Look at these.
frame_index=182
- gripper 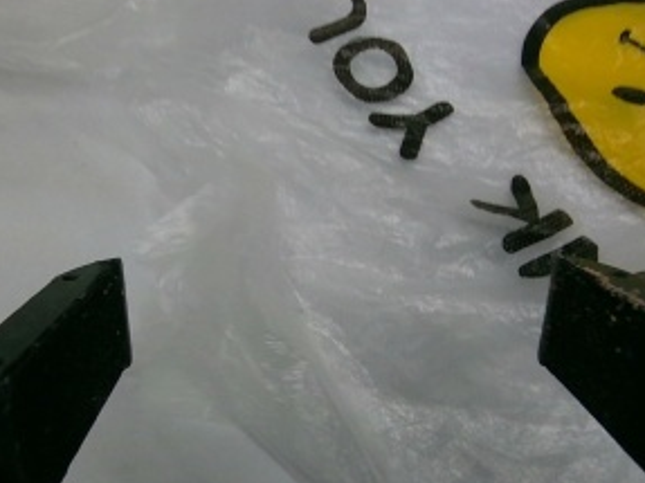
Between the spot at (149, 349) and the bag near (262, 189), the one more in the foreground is the spot at (149, 349).
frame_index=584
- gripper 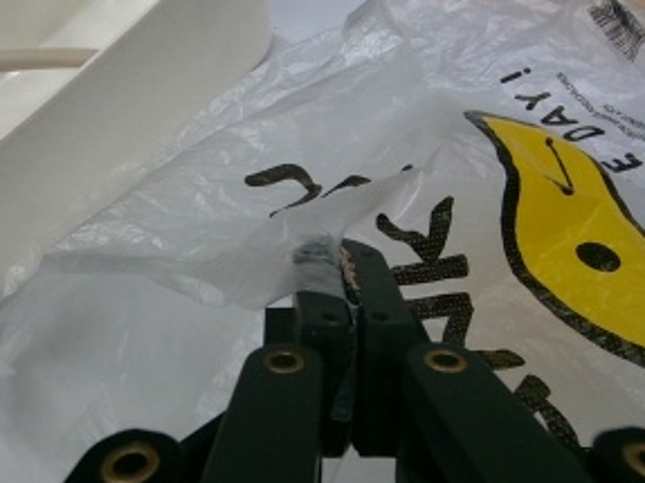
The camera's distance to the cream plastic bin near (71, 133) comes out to 22.3 centimetres.
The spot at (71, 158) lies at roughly 23.2 centimetres from the camera.
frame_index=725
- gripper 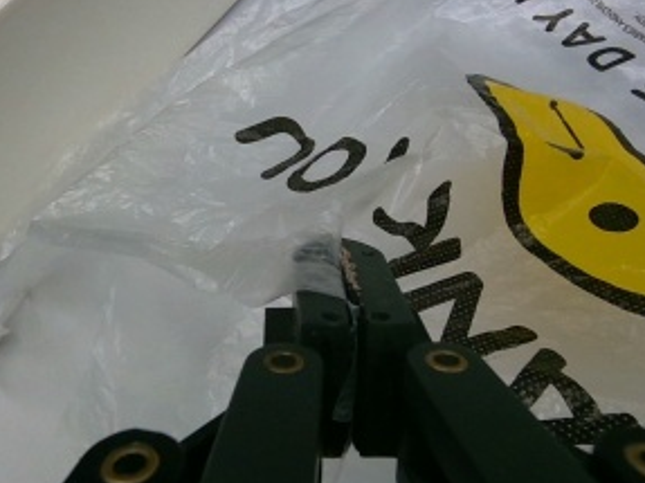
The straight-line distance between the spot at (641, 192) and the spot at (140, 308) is 20.8 centimetres.
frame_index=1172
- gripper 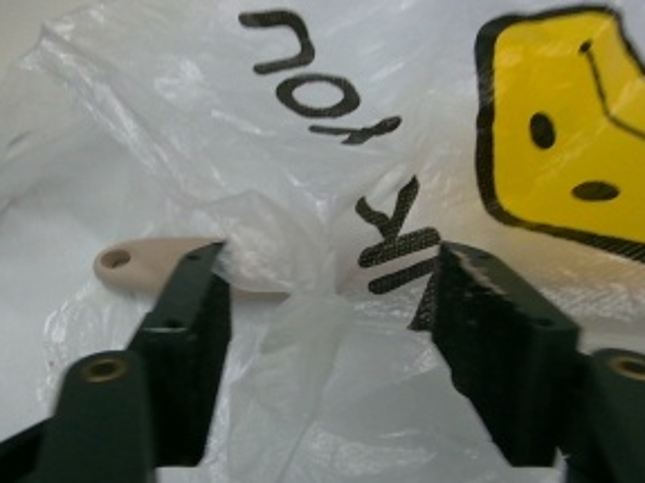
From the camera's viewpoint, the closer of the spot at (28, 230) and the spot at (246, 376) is the spot at (246, 376).
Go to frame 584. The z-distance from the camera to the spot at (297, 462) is 5.3 centimetres.
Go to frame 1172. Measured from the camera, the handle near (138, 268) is 17.5 centimetres away.
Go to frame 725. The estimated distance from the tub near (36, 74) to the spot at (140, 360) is 13.2 centimetres.
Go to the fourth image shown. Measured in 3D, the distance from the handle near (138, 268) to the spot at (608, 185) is 17.7 centimetres.
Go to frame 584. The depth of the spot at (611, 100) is 26.2 centimetres.
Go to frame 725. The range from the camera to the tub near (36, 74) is 20.2 centimetres.
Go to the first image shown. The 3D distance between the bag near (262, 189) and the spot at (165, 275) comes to 3.9 centimetres.
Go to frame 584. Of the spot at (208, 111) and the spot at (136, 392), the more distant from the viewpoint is the spot at (208, 111).
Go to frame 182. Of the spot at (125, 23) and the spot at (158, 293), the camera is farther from the spot at (125, 23).
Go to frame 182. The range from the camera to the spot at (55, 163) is 15.3 centimetres.
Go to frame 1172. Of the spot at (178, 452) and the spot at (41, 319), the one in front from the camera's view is the spot at (178, 452).
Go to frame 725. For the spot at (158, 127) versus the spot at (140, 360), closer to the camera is the spot at (140, 360).
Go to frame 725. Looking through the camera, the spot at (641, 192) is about 19.1 centimetres away.
